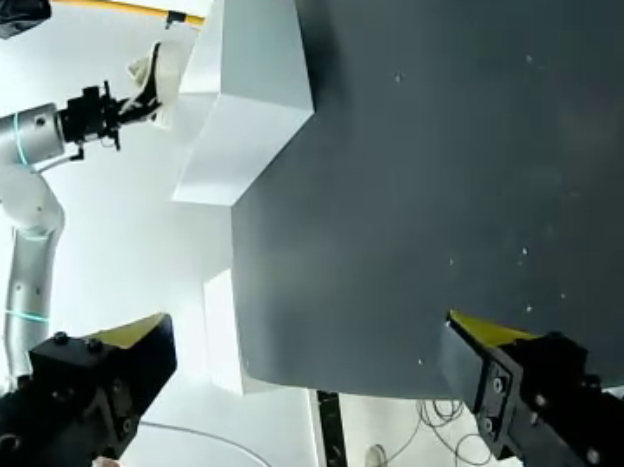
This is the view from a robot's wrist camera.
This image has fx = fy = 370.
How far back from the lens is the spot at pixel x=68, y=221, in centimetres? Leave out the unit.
131.3
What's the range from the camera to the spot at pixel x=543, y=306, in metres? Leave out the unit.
0.216
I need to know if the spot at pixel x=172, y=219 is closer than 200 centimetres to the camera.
yes
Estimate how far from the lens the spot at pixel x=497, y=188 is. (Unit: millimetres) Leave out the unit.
253
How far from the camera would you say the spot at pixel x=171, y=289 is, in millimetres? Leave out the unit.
1485
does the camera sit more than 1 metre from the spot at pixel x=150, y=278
yes
